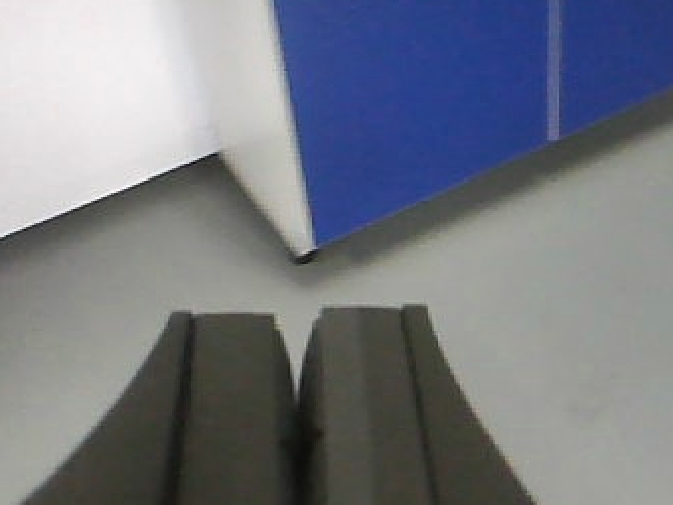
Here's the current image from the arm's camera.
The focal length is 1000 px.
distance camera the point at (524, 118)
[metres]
1.32m
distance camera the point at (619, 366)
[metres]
1.17m
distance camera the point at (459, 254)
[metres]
1.34m
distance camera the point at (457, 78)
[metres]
1.22m
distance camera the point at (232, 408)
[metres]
0.10m
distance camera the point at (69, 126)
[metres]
1.39m
